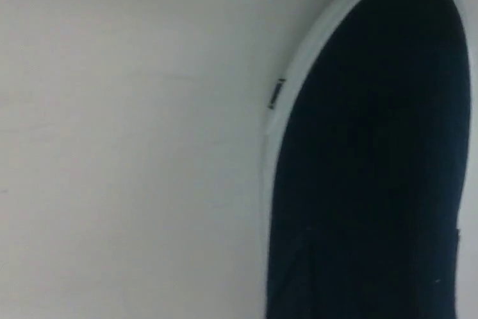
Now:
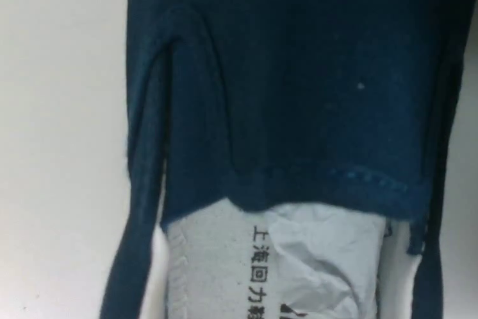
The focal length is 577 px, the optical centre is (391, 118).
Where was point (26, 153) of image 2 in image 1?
[179, 291]
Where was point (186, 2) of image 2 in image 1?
[331, 222]
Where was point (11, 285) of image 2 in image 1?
out of view
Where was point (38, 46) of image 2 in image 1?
[191, 222]
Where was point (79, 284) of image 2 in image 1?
out of view
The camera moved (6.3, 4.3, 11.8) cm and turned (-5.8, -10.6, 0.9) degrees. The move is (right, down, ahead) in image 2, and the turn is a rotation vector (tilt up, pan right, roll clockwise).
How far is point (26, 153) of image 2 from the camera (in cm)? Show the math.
Match in image 1: (179, 291)
Lens distortion: small
Without the rotation = (179, 291) rotated by (5.8, 10.6, -0.9) degrees = (299, 225)
Disparity in x = 299 - 26 = 273 px
Pixels from centre = 299 - 391 = -92 px
Depth = (focal length * move right - pixels from centre * move ahead) / disparity = (577 * 6.3 - (-92) * 11.8) / 273 = (3635.1 - (-1085.6)) / 273 = 4720.7 / 273 = 17.3 cm
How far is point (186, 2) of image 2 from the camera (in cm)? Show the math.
Match in image 1: (331, 222)
Lens distortion: small
Without the rotation = (331, 222) rotated by (5.8, 10.6, -0.9) degrees = (439, 162)
Disparity in x = 439 - 186 = 253 px
Pixels from centre = 439 - 391 = 48 px
Depth = (focal length * move right - pixels from centre * move ahead) / disparity = (577 * 6.3 - 48 * 11.8) / 253 = (3635.1 - 566.4) / 253 = 3068.7 / 253 = 12.1 cm
